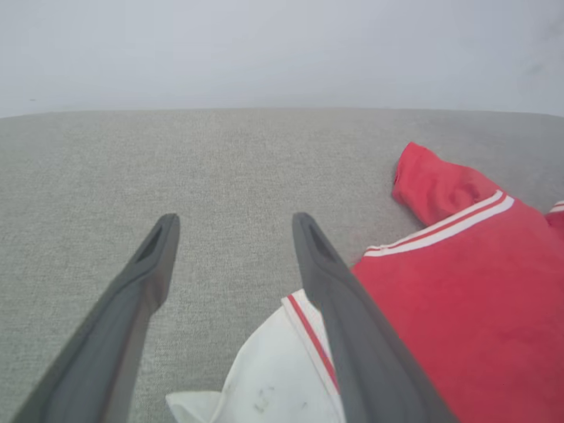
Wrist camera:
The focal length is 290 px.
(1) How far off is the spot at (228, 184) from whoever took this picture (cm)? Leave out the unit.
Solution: 28.6
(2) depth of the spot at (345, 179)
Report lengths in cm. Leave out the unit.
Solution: 31.3
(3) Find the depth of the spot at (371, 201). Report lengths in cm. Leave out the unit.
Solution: 29.4
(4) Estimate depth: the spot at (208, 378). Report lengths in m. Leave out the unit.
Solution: 0.173
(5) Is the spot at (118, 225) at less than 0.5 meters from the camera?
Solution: yes
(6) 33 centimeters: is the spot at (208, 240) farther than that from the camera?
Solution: no
